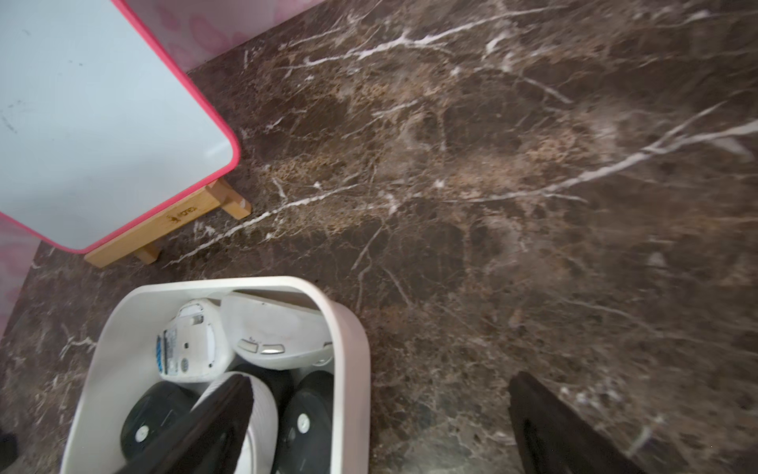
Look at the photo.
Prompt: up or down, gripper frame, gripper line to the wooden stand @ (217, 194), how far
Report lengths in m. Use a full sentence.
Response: According to the wrist camera, the wooden stand @ (217, 194) sits relative to the claw's center line at 0.009 metres up.

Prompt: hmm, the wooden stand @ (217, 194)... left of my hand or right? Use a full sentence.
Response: To line up with the wooden stand @ (217, 194), the gripper must shift left.

